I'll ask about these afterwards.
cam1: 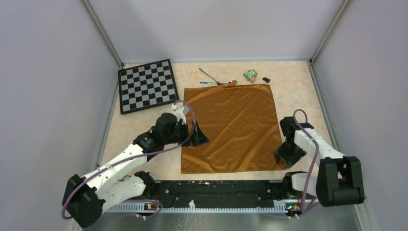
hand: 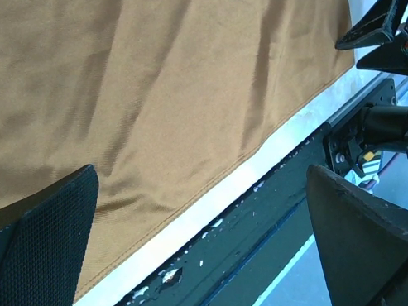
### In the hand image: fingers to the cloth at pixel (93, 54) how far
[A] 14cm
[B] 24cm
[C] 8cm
A

